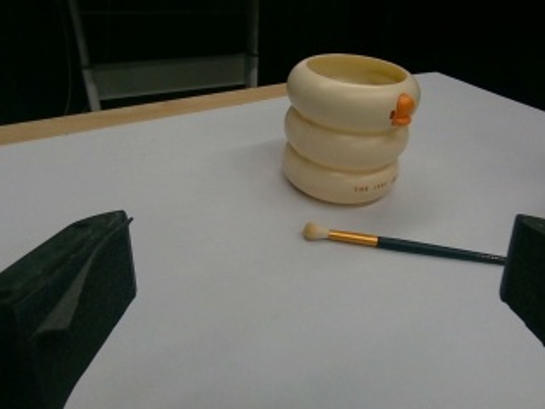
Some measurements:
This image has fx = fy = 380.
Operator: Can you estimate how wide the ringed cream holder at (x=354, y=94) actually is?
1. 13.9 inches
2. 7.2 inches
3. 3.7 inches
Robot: 3
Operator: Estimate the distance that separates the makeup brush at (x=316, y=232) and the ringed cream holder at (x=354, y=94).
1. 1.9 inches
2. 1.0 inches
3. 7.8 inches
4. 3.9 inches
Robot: 4
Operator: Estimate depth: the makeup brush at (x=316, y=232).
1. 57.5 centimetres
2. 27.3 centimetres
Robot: 2
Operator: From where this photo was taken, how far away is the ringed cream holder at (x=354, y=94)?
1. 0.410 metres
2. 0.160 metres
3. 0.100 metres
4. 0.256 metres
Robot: 4
